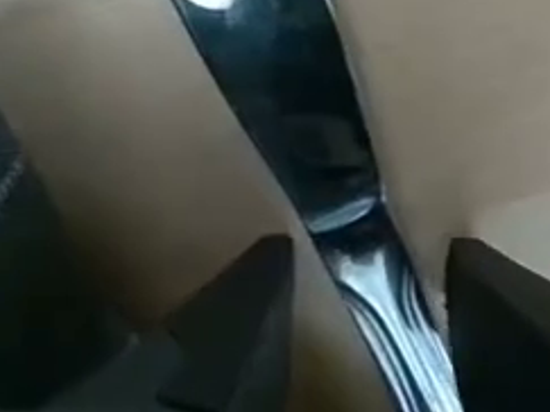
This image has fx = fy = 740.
Question: Between point (x=161, y=202) and the silver knife at (x=252, y=28), how far is it? Answer in cm. Round it.
Answer: 3

Question: For this image, determine the depth of point (x=431, y=55). Answer in cm. Round it.
Answer: 9

Question: What is the Euclidean distance between point (x=431, y=55) and point (x=299, y=392)? Answer in cm. Round it.
Answer: 6

Question: Point (x=347, y=241) is how far from the camera? Answer in cm. Round it.
Answer: 10

Question: Determine whether the silver knife at (x=252, y=28) is positioned at a distance of less than 20 cm from the camera.
Answer: yes

Question: depth from camera for point (x=152, y=340)
Answer in cm. Round it.
Answer: 7

Question: What is the distance between the camera and point (x=299, y=392)? Answer in cm. Round it.
Answer: 12

